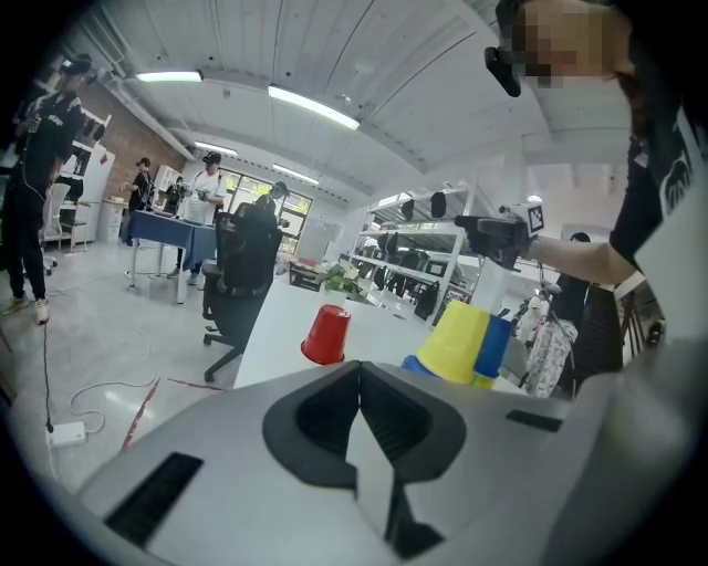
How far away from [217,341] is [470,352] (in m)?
1.407

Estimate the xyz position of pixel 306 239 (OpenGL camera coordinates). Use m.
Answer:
(-1.523, 1.308, -4.951)

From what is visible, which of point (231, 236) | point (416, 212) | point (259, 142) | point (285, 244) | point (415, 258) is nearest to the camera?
point (231, 236)

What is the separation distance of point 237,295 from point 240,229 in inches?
18.58

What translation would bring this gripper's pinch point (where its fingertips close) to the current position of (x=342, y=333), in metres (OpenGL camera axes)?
(-0.029, -0.023, -0.131)

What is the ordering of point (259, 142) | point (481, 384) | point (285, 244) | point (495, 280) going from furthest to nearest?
1. point (285, 244)
2. point (259, 142)
3. point (495, 280)
4. point (481, 384)

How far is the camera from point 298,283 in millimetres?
1147

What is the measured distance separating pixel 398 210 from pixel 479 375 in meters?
2.390

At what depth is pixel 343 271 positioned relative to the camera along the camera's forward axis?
16.74 inches

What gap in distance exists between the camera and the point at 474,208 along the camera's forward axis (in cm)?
143.6

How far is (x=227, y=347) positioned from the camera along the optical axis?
105.8 centimetres

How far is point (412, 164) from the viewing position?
2281mm

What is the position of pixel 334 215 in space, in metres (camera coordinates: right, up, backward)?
(-0.679, 2.081, -4.975)

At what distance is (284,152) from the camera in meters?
2.957

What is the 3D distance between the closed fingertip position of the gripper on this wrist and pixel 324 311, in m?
0.135

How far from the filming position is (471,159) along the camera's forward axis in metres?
1.642

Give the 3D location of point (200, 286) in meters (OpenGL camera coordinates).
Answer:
(-1.988, -0.067, -1.683)

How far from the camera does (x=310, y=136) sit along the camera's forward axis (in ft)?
7.969

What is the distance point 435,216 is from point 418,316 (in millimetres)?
1002

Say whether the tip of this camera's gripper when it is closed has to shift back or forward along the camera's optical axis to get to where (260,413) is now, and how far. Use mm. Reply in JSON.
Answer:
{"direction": "back", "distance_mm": 55}

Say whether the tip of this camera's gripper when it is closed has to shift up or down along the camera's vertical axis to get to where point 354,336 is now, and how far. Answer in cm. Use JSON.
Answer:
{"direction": "down", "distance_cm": 7.1}

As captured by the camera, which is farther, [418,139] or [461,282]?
[418,139]

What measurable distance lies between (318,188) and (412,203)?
3897 millimetres

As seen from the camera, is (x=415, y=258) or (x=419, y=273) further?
(x=415, y=258)

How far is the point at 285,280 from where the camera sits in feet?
8.660

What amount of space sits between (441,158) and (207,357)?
3621 millimetres

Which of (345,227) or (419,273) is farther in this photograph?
(345,227)
